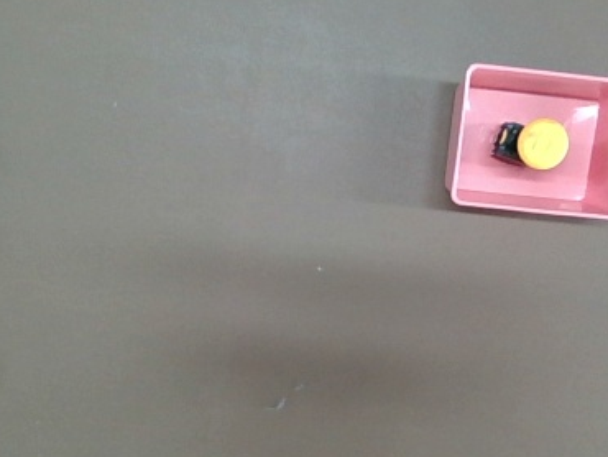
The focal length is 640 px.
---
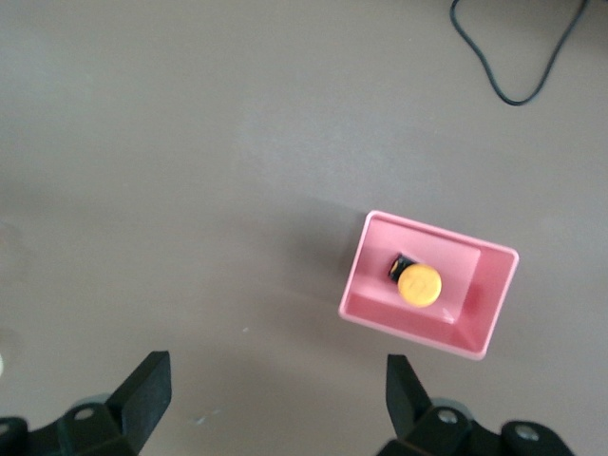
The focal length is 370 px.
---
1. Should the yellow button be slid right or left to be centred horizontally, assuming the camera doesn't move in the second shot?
left
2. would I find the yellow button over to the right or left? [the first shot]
right
